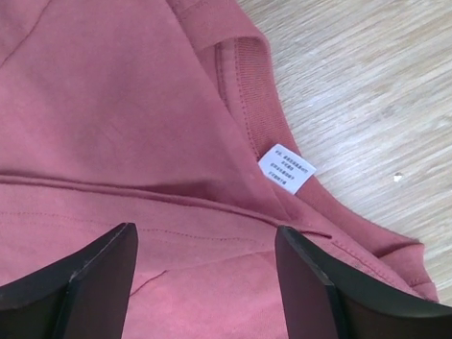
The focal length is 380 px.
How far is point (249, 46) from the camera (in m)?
0.176
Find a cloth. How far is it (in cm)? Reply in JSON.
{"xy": [88, 96], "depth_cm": 18.1}
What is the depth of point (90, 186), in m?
0.192
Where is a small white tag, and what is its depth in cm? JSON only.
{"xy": [282, 166], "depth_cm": 18.9}
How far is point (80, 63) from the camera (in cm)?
17.7
